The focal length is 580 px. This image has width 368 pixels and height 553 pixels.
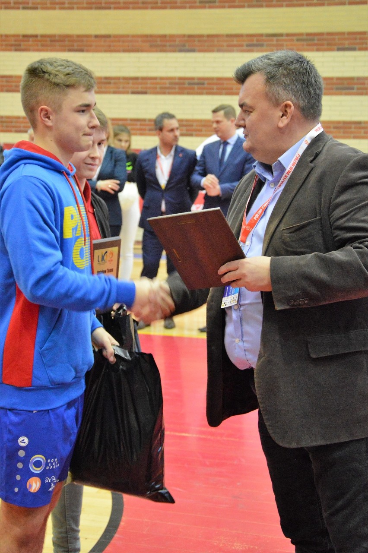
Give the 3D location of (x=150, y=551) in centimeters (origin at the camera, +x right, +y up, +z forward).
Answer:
(-14, -118, 248)

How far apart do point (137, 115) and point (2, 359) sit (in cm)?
1001

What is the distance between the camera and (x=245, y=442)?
363 cm

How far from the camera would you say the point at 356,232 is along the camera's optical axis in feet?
5.46

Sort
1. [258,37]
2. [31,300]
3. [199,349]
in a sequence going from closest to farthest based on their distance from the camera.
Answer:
[31,300]
[199,349]
[258,37]

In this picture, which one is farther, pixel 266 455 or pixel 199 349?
pixel 199 349

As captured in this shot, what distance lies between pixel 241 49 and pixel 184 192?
16.7 feet

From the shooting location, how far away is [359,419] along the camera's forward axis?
1.75 metres

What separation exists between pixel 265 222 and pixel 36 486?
108 cm

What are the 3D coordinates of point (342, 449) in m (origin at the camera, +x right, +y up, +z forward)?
(0.48, -0.53, 1.76)

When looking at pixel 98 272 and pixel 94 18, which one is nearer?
pixel 98 272

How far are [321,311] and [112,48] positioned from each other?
34.1 feet

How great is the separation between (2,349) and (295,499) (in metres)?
1.20

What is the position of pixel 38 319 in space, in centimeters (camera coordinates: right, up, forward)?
(-40, -12, 159)

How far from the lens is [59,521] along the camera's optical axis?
2.27 m

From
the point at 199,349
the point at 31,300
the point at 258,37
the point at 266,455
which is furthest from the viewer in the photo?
the point at 258,37

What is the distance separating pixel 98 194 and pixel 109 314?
366 cm

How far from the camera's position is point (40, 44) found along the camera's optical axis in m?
11.3

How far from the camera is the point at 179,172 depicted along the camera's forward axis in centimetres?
666

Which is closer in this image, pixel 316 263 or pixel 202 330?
pixel 316 263

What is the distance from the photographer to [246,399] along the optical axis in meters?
2.22

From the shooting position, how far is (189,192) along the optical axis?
6832 millimetres

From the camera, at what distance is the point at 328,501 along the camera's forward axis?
70.4 inches
